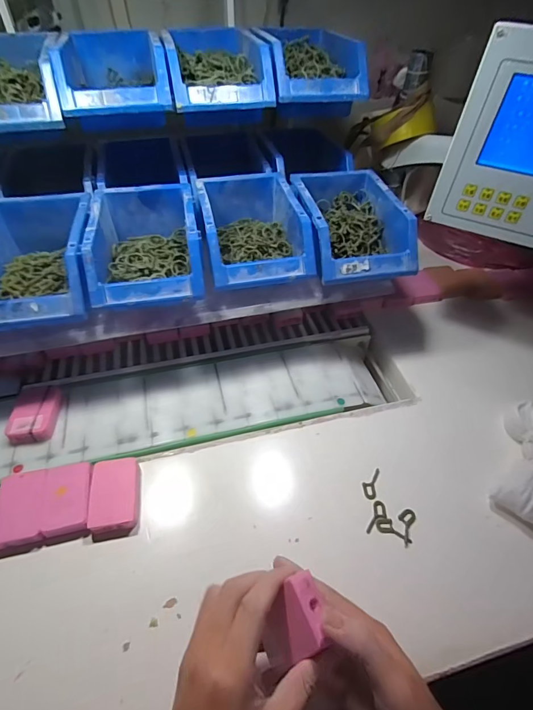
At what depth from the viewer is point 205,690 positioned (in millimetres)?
227

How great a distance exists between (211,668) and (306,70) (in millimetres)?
625

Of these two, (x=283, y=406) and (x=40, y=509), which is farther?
(x=283, y=406)

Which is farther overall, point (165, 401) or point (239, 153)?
point (239, 153)

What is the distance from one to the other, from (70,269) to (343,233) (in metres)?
0.324

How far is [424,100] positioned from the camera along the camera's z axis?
22.63 inches

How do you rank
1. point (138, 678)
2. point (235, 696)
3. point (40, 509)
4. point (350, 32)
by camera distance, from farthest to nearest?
point (350, 32)
point (40, 509)
point (138, 678)
point (235, 696)

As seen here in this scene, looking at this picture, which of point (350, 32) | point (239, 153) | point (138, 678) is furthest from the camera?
point (350, 32)

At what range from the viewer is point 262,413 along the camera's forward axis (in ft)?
1.541

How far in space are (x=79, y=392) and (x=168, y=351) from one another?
12.8cm

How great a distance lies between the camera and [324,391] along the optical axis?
1.622ft

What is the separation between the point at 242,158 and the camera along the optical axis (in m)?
0.639

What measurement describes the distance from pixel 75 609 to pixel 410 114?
0.759 metres

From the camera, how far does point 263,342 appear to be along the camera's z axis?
0.571 meters

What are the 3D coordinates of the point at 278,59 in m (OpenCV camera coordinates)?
(0.014, -0.362, 0.465)

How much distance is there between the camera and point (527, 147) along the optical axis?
39.1 cm

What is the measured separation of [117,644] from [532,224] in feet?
1.928

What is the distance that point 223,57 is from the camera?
1.647ft

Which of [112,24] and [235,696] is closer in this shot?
[235,696]

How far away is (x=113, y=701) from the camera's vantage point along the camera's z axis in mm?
299

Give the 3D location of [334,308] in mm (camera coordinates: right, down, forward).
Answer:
(107, -74, 596)

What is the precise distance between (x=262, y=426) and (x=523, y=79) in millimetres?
444

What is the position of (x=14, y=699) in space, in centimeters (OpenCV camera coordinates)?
(-19.6, 26.8, 29.6)
